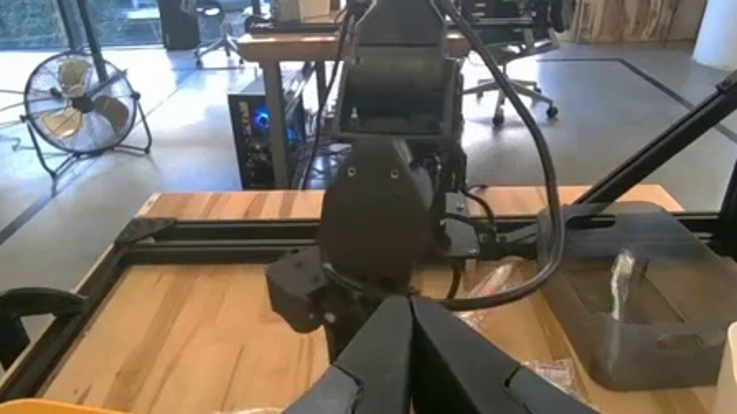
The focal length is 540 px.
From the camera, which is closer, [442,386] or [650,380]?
[442,386]

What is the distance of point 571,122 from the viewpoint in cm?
320.0

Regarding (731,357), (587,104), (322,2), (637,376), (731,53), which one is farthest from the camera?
(731,53)

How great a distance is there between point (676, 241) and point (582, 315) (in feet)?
0.538

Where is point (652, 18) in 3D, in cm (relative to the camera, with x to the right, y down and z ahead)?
(237.1, -157.1, 446.7)

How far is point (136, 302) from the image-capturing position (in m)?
0.591

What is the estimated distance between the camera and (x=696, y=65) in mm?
4136

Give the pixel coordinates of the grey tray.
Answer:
(663, 320)

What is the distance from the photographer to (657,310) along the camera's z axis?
0.550 m

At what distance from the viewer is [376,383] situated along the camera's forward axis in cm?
6.8

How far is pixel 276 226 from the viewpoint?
0.694 meters

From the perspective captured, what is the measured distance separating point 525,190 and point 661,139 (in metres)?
0.235

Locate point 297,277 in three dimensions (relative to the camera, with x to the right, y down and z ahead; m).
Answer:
(-0.048, 0.048, 0.361)

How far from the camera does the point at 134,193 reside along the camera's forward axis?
9.099 ft

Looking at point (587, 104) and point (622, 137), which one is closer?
point (622, 137)

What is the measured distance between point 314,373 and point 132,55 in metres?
4.749

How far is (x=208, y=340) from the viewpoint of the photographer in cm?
53.4

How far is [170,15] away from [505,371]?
456.2 cm
